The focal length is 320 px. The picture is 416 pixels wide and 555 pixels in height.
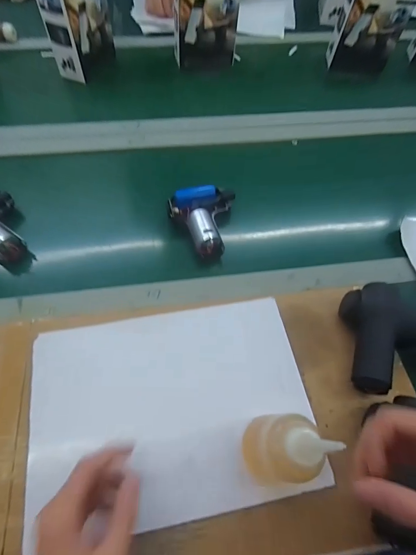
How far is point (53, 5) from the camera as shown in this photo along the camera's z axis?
0.595m

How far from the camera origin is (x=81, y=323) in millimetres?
425

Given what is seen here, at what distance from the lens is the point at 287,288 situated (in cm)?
47.4

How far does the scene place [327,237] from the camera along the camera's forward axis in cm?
56.9

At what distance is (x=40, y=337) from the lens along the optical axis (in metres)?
0.401

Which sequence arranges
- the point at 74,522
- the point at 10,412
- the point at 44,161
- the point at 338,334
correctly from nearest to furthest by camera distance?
the point at 74,522 → the point at 10,412 → the point at 338,334 → the point at 44,161

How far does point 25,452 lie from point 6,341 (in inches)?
5.38

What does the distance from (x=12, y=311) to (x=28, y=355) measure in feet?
0.247

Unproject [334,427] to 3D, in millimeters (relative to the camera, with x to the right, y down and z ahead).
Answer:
(150, 180, 378)

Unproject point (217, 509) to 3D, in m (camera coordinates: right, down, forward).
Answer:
(0.010, 0.251, 0.338)

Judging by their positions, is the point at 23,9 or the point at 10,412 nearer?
the point at 10,412

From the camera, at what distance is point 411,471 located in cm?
26.9

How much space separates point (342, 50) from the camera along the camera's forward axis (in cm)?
76.3

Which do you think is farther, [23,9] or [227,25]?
[23,9]

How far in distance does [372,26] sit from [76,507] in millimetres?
996

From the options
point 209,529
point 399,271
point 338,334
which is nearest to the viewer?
point 209,529

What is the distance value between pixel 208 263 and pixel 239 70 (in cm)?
64.9

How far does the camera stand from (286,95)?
877 millimetres

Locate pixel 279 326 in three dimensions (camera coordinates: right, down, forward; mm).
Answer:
(97, 67, 433)

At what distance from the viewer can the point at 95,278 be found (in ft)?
3.246

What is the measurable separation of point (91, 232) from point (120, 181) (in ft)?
0.640

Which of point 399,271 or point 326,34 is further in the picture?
point 326,34

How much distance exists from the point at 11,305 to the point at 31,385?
125mm
